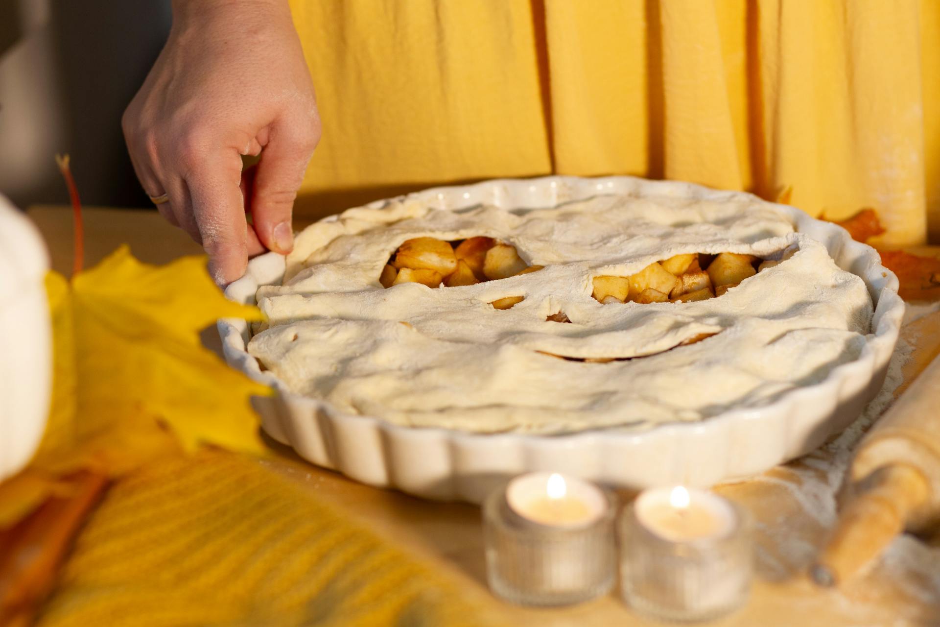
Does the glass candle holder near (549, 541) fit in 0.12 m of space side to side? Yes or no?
yes
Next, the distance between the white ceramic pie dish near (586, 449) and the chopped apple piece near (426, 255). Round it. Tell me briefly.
Approximately 0.20 m.
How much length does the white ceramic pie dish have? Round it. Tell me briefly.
Roughly 0.25 m.
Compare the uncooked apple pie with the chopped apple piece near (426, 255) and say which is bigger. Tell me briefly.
the uncooked apple pie
